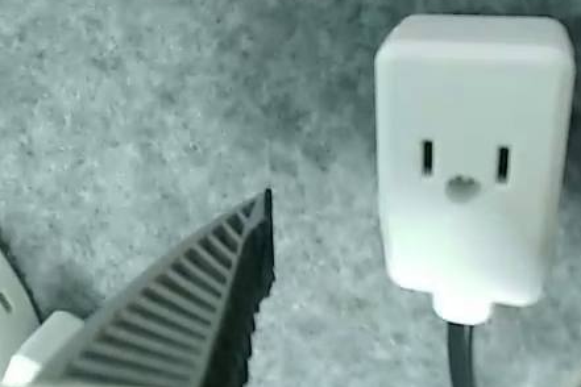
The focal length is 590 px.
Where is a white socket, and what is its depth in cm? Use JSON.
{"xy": [476, 154], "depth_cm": 9.5}
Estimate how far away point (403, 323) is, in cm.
13.7
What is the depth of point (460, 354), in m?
0.130
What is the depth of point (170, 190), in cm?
14.6
